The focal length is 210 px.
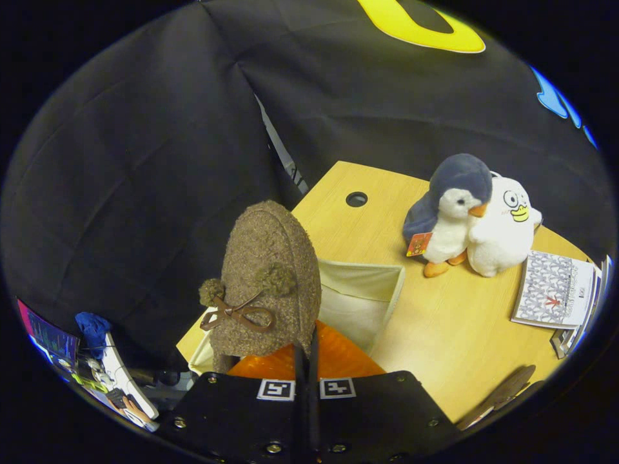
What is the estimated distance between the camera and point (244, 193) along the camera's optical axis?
0.82 m

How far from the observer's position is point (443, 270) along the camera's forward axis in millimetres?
337

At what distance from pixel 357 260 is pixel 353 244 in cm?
4.7

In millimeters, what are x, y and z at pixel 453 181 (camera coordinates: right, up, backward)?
(189, 79, -225)

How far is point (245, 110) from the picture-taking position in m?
0.64

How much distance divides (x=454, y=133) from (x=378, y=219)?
353 millimetres

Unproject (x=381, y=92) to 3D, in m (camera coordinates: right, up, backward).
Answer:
(0.193, 0.434, -0.426)

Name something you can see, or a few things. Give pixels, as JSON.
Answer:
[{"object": "open storage box", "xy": [365, 293]}, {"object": "brown shoe", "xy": [268, 283]}]

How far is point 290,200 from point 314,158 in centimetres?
30.1

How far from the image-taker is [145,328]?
0.65 meters

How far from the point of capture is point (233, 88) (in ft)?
1.83

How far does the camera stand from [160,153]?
51.7 cm

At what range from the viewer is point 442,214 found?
0.908 feet

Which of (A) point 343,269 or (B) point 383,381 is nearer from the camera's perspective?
(B) point 383,381

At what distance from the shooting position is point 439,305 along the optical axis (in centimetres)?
31.6

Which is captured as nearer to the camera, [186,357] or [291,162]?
[186,357]

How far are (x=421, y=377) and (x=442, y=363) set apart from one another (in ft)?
0.15

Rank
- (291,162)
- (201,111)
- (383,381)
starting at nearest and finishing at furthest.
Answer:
(383,381) → (201,111) → (291,162)
